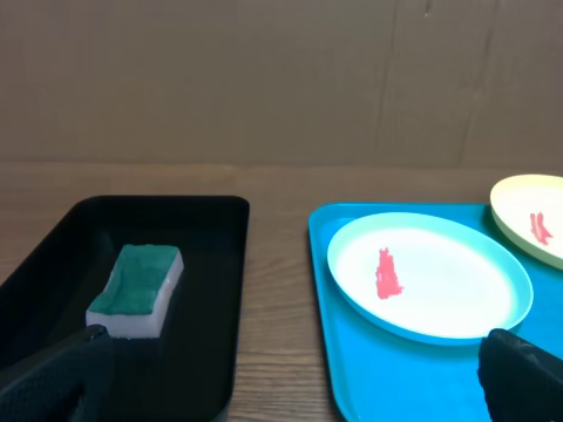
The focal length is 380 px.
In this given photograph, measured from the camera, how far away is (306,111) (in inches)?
23.10

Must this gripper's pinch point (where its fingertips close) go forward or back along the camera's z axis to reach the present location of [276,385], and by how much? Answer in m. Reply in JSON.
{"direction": "forward", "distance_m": 0.179}

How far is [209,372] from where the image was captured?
0.282m

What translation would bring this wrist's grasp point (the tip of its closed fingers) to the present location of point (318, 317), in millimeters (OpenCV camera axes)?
(29, 58, 236)

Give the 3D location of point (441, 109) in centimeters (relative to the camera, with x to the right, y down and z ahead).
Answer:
(25.0, -15.8, 58.3)

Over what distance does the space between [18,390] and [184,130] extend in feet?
1.867

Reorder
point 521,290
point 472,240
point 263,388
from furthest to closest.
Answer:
point 472,240 → point 521,290 → point 263,388

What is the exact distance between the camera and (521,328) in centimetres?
31.6

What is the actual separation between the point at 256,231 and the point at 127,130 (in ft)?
0.984

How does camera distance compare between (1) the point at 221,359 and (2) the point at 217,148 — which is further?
(2) the point at 217,148

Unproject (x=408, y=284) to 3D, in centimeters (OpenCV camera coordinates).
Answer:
(12.2, 7.0, 36.0)

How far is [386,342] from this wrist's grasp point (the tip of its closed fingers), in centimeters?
23.7

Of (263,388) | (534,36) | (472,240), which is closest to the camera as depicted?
(263,388)

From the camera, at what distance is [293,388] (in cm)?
27.1

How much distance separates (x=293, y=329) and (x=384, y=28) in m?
0.437

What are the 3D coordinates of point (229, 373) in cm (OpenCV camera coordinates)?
(-3.7, 11.7, 27.5)

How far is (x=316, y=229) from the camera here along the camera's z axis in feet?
1.429

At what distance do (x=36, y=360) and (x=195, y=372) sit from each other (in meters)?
0.228

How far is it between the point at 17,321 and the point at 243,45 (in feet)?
1.409

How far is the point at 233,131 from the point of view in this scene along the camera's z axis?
0.603 metres

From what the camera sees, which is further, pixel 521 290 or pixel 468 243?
pixel 468 243

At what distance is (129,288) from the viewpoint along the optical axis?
1.037 ft

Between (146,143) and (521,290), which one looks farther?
(146,143)

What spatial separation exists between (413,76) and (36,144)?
59.5 cm

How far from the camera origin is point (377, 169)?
0.611m

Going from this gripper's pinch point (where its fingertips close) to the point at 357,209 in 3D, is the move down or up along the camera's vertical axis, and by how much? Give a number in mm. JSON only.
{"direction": "up", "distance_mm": 36}

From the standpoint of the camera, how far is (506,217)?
440 mm
